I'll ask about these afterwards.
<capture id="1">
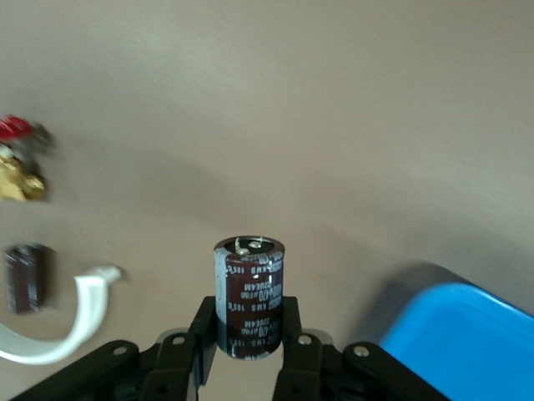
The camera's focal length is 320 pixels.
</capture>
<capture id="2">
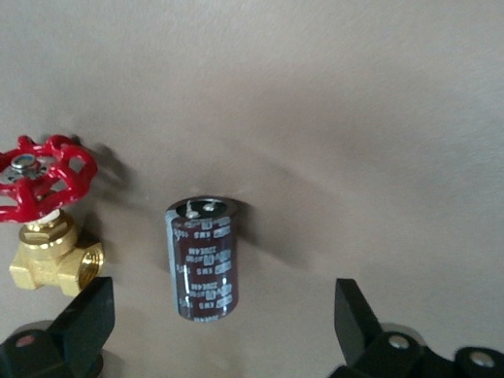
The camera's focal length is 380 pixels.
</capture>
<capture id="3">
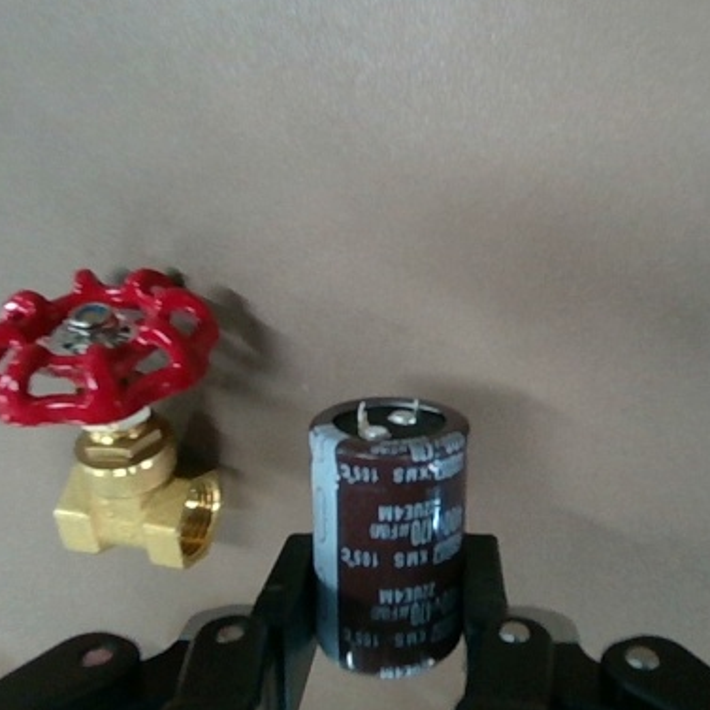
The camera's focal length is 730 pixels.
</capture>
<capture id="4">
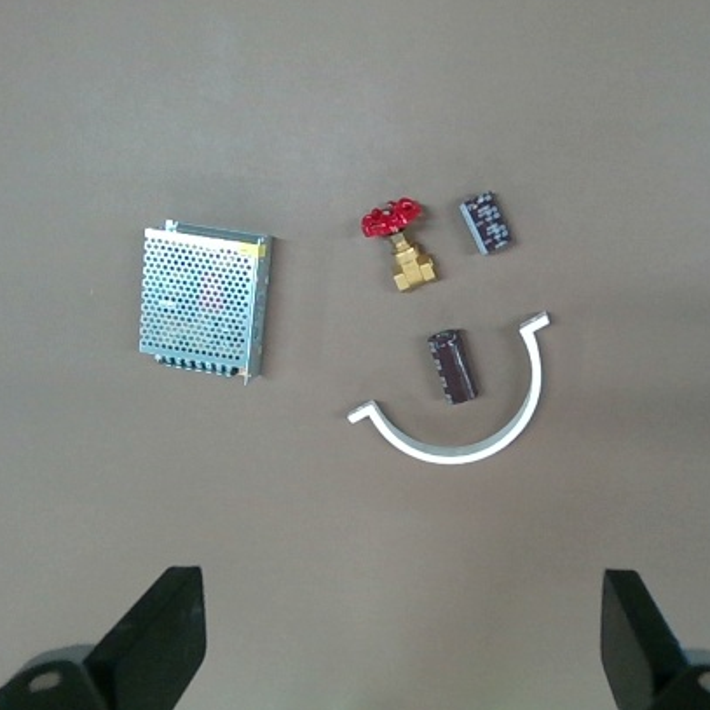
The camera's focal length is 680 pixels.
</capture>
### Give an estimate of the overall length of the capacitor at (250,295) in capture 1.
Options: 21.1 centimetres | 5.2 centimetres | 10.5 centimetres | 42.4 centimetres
5.2 centimetres

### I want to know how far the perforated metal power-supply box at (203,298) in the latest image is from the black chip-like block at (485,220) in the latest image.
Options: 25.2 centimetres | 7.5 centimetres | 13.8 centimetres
25.2 centimetres

